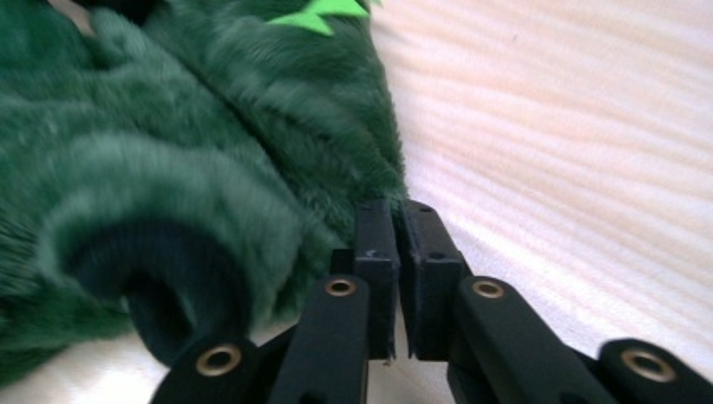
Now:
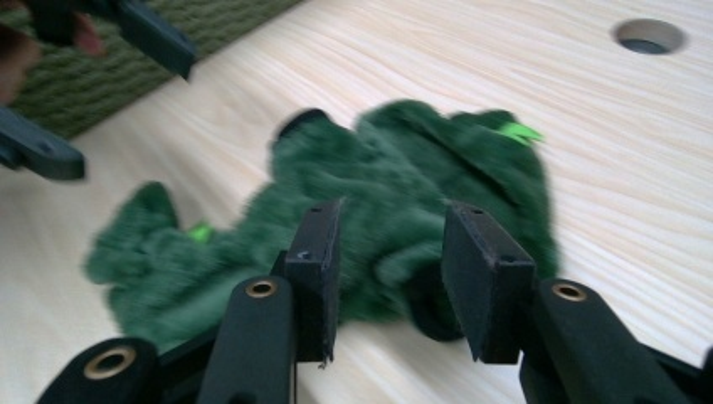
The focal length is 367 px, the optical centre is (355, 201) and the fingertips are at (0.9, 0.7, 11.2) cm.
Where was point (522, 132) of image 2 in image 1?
[334, 7]
